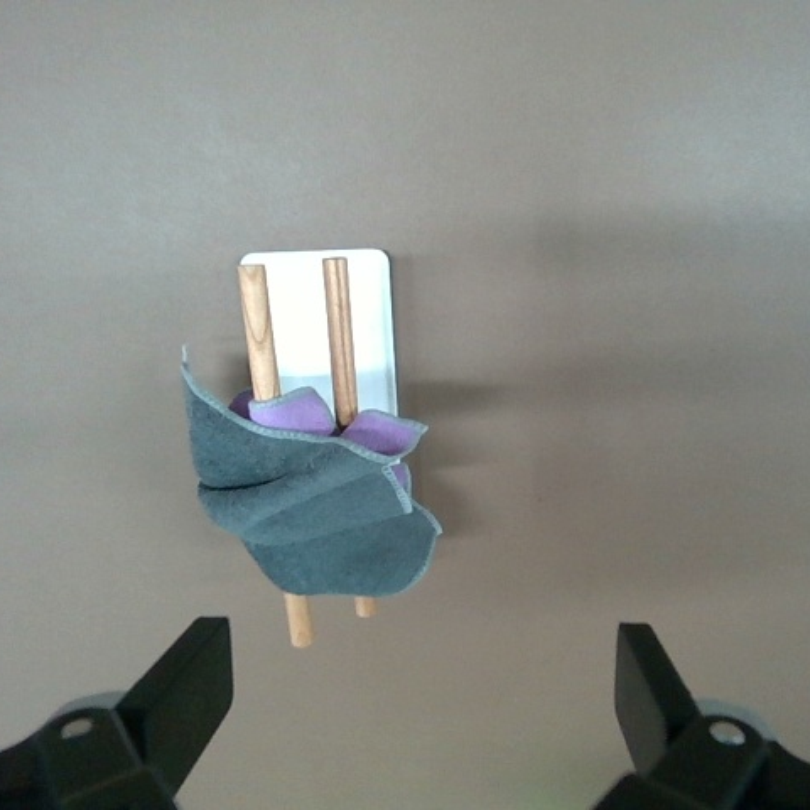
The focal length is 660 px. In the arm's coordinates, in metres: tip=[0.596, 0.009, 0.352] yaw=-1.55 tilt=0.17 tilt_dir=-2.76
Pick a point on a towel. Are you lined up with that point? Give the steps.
Towel: pixel (314, 508)
Going straight down, the gripper lands at: (424, 380)
Error right in the image ≈ -0.065 m
Error up in the image ≈ -0.045 m
Image right, in the arm's axes = (cos(yaw), sin(yaw)) = (cos(-1.55), sin(-1.55)) = (0.021, -1.000)
Image up, in the arm's axes = (-sin(yaw), cos(yaw)) = (1.000, 0.021)
Move = error right × image right + error up × image up = -0.065 × (0.021, -1.000) + (-0.045) × (1.000, 0.021) = (-0.046, 0.064) m
Target = tip + move = (0.596, 0.009) + (-0.046, 0.064) = (0.550, 0.073) m
Distance to move = √((-0.046)² + 0.064²) = 0.079 m
Lined up (within 0.02 m)? 0.079 ≥ 0.02, so no
